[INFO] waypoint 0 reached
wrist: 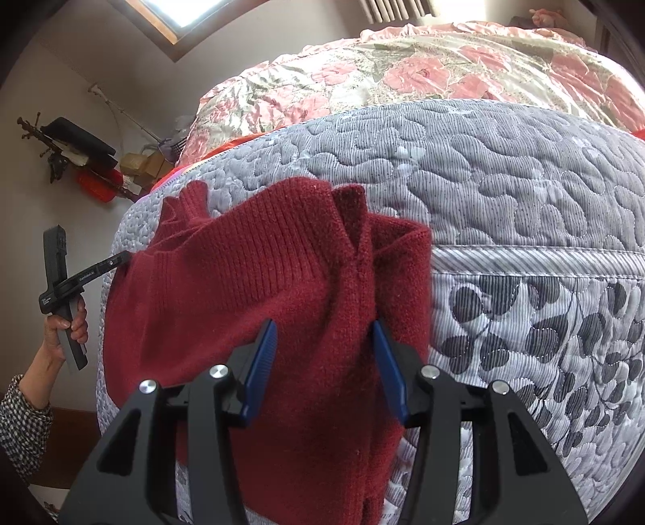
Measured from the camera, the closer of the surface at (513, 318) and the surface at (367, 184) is the surface at (513, 318).
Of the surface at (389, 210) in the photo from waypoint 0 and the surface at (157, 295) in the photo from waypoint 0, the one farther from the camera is the surface at (157, 295) in the photo from waypoint 0.
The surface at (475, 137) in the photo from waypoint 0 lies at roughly 0.120 m from the camera.
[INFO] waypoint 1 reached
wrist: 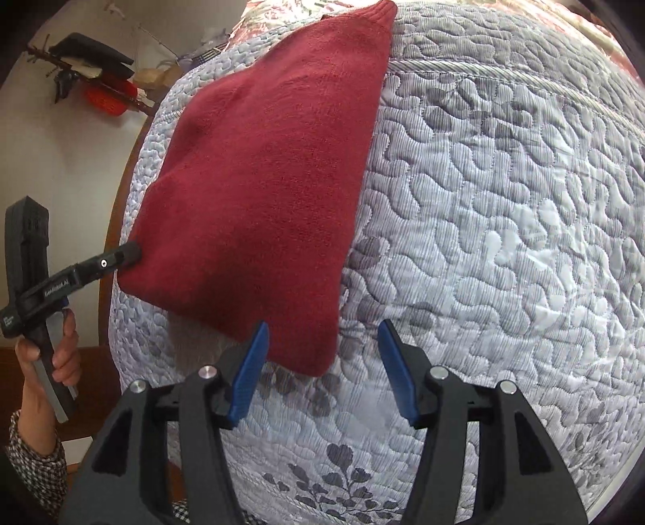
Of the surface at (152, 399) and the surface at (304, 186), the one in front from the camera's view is the surface at (152, 399).
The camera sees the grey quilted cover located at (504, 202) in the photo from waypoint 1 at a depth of 0.170 m.
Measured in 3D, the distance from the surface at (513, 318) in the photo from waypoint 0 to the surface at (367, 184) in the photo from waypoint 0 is 0.118 m.
